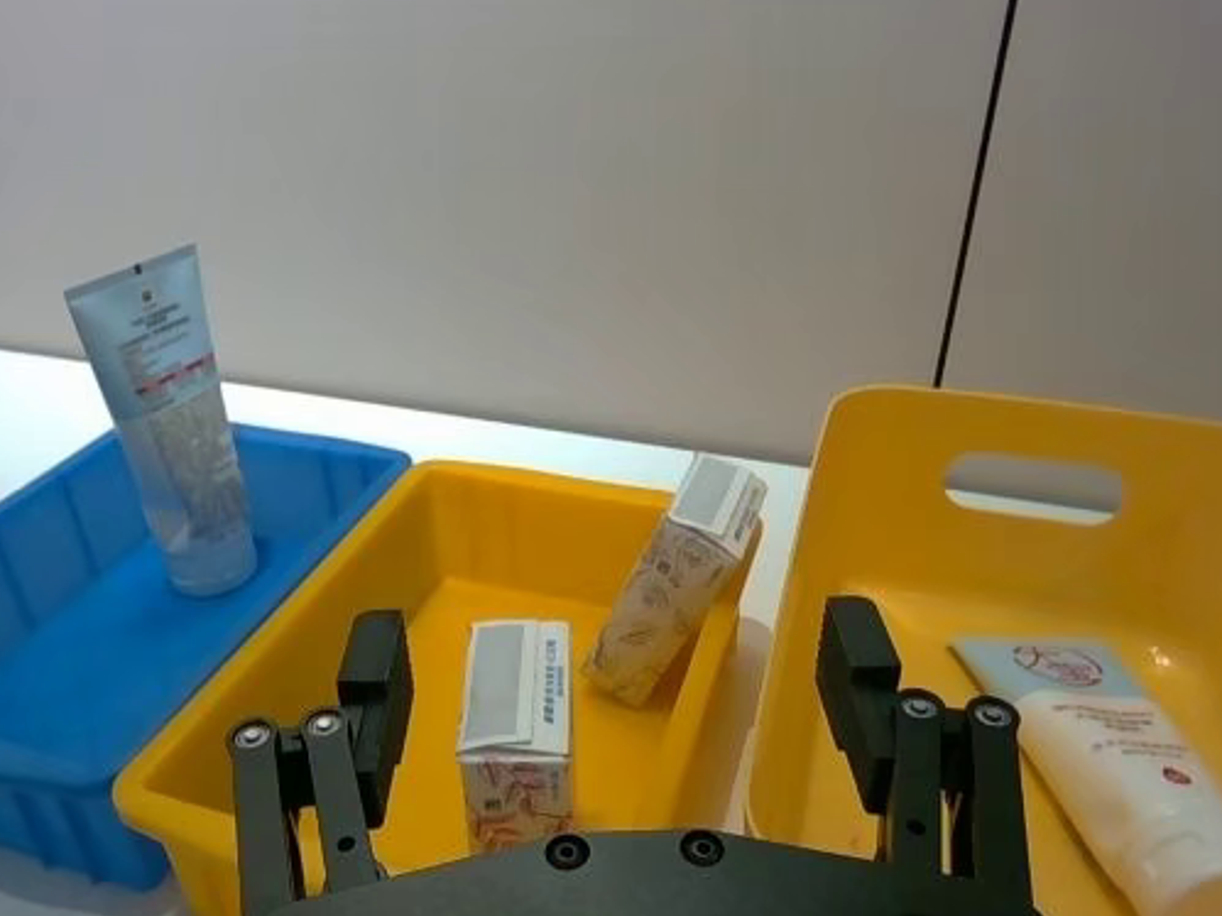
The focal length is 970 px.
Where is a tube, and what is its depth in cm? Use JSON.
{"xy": [140, 319], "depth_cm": 40.2}
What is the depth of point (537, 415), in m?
0.64
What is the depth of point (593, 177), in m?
0.53
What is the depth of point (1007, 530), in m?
0.47
